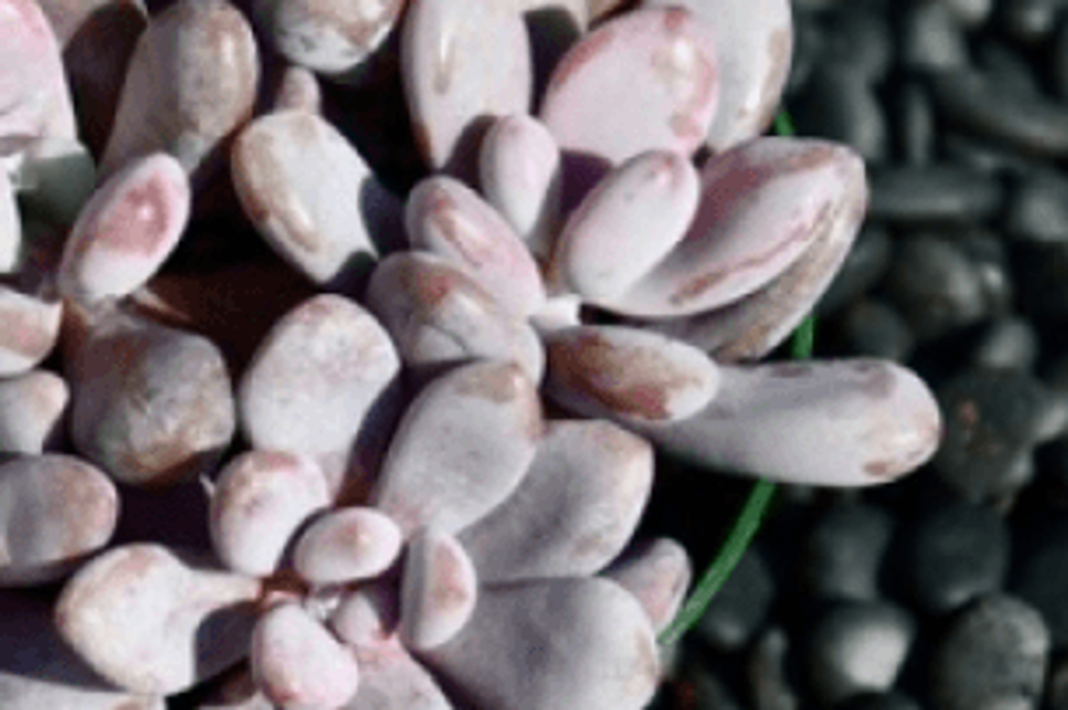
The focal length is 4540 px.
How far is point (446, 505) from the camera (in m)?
0.357
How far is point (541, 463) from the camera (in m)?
0.361
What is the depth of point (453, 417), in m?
0.352
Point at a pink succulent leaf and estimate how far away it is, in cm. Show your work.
Pixel: (810, 424)
Edge pixels: (628, 424), (940, 417)
Span in the image = √((940 - 628)² + (424 - 417)²) = 312 px
Real span ≈ 2.5 cm
Distance from the camera = focal length · real span / span in the image = 4540 · 2.5 / 312 = 36.4 cm
